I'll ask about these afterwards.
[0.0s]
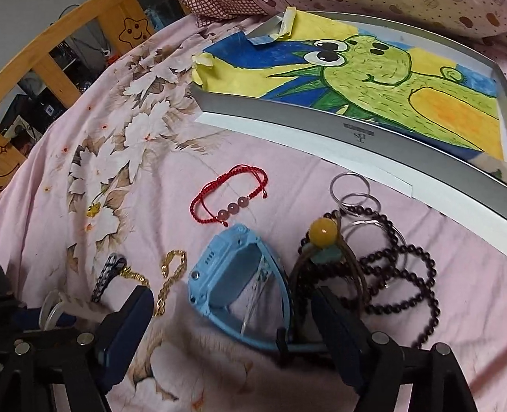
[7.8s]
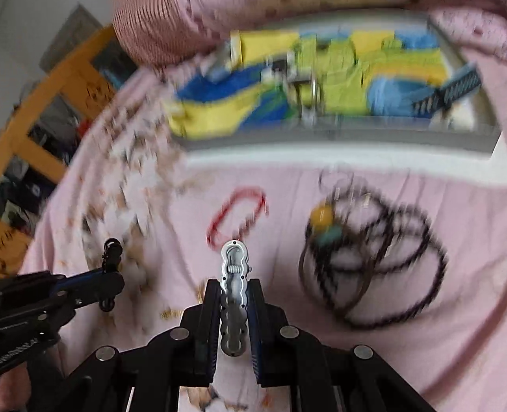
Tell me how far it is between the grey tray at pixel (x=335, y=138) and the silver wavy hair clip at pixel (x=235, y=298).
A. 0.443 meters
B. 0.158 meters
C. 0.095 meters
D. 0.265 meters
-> B
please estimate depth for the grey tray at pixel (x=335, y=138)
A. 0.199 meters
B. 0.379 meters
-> A
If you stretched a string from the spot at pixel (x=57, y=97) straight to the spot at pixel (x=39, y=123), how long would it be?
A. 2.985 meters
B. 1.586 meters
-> B
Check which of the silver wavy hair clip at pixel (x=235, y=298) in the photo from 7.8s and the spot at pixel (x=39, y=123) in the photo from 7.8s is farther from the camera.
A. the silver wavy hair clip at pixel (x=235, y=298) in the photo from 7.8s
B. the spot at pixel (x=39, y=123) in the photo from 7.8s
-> B
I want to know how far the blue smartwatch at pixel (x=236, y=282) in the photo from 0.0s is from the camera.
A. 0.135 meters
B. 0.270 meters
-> A
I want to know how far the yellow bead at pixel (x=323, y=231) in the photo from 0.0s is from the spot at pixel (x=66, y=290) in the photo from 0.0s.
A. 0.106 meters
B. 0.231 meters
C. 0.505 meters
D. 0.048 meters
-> B
